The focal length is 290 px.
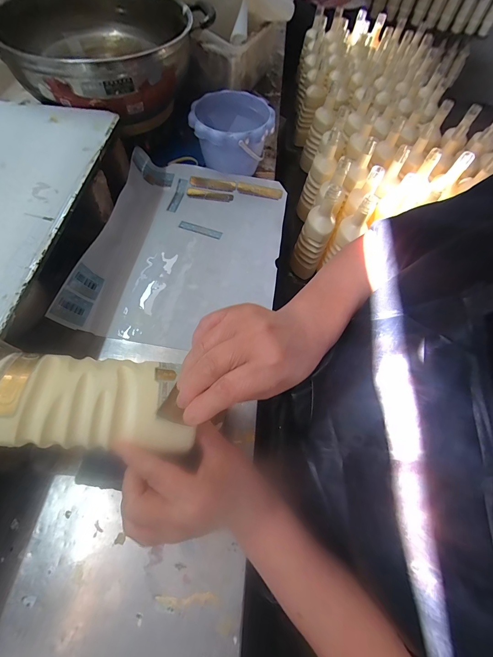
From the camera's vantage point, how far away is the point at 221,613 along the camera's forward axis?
30.5cm

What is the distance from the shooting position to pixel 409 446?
0.739 ft

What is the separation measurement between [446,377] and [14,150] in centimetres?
60.2

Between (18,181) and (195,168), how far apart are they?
30.5 centimetres

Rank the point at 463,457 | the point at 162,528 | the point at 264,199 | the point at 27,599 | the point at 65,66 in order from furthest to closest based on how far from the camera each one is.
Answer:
1. the point at 264,199
2. the point at 65,66
3. the point at 27,599
4. the point at 162,528
5. the point at 463,457

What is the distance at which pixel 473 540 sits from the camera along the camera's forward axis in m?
0.173

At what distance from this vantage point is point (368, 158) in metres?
0.762

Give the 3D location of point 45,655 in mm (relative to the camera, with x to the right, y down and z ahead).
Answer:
(-198, 322, 288)

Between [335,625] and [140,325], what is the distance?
16.10 inches

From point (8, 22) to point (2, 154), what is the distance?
0.926ft

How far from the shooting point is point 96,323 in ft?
1.491

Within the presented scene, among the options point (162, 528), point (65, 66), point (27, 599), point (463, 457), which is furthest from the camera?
point (65, 66)

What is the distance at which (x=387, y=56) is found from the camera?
119.2 centimetres

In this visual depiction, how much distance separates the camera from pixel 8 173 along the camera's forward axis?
404 mm

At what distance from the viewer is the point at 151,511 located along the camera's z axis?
0.236 metres

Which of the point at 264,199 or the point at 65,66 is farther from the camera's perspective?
the point at 264,199

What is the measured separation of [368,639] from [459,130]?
3.648 feet

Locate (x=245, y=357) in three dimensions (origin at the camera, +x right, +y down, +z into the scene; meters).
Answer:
(0.000, 0.020, 0.209)

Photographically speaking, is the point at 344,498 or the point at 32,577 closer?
the point at 344,498

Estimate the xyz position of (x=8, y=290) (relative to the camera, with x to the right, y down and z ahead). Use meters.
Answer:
(-0.263, -0.042, 0.322)

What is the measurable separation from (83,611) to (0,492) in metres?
0.157

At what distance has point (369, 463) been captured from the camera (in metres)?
0.243

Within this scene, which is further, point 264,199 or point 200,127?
point 264,199
